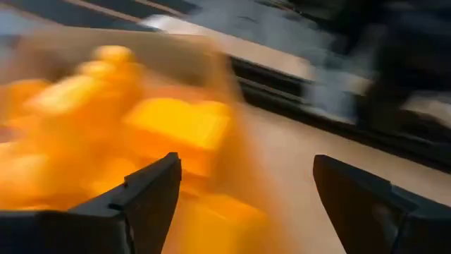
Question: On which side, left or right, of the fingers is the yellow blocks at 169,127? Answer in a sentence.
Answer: The side of the gripper that the yellow blocks at 169,127 is on is the left.

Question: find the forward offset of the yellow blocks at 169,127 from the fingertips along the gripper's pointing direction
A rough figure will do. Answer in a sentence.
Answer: Along where the gripper points, the separation between its tips and the yellow blocks at 169,127 is 6 centimeters.

